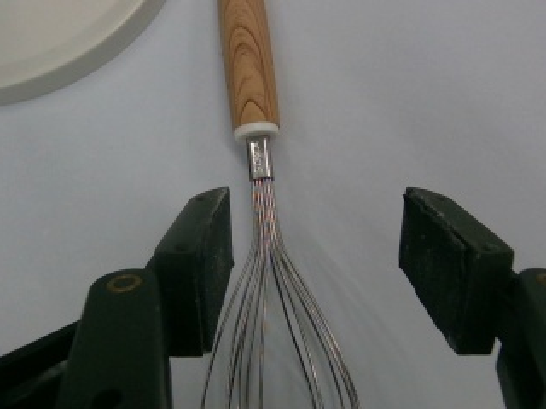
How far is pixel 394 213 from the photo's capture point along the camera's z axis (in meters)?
0.173

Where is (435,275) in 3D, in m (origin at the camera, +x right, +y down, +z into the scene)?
(0.038, 0.017, 0.085)

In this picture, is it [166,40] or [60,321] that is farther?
[166,40]

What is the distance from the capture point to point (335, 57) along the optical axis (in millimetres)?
189

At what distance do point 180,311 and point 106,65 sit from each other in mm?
160

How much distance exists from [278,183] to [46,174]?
108mm

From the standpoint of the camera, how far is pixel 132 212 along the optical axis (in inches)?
6.90

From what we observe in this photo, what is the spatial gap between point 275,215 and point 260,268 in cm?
2.5

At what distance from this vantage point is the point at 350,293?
0.546ft

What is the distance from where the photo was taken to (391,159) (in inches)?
7.01

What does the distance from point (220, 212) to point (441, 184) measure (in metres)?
0.124

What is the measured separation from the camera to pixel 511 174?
0.176 meters

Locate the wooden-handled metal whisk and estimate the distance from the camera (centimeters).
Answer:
(255, 103), 16.1 centimeters

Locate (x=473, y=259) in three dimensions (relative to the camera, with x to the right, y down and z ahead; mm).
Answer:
(39, 11, 70)

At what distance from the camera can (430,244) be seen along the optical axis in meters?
0.087

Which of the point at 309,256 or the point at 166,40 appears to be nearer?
the point at 309,256

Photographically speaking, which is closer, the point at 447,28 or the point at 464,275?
the point at 464,275

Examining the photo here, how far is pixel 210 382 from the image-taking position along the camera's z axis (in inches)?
6.32
